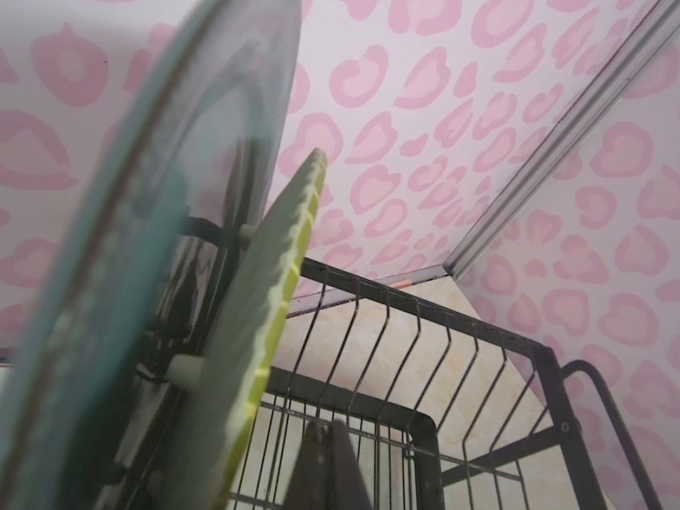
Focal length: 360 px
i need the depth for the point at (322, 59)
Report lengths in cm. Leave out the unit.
29.5

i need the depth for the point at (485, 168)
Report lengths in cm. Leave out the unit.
54.5

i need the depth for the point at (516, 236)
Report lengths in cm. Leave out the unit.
65.5

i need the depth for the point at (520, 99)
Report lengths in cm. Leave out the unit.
46.0

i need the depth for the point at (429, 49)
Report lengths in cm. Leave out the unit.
33.9

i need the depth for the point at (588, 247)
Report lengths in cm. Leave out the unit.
56.8

